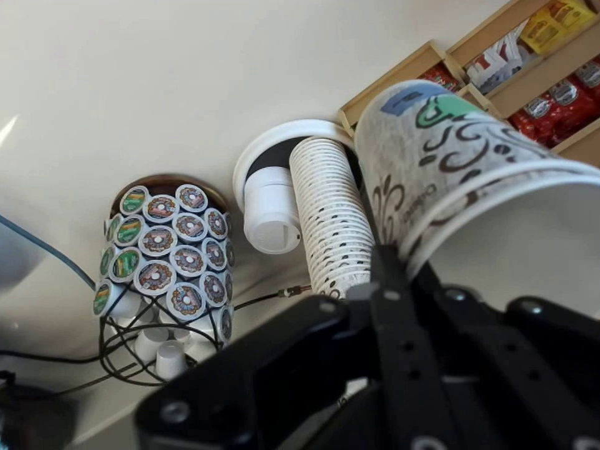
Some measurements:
What's the distance from my viewpoint to pixel (41,190)? Tell me briefly.
Answer:
About 72.3 centimeters from the camera.
What's the distance from my viewpoint to pixel (233,355)? Tell me briefly.
Answer:
10.0 centimeters from the camera.
Camera-to-pixel (531,300) range? Tell me briefly.
Answer:
About 11.8 centimeters from the camera.
pixel (77,266) or pixel (537,45) nearer to camera
Tell me briefly.
Answer:
Should be pixel (537,45).
What's the straight distance from pixel (233,355) over to pixel (77,266)? Tell me briefly.
Answer:
Roughly 82.4 centimeters in a straight line.
Say the depth of pixel (138,329). Tell me briefly.
Answer:
I'd estimate 59.4 centimeters.
Find the depth of pixel (269,54). Tell me briefly.
Answer:
The depth is 61.6 centimeters.
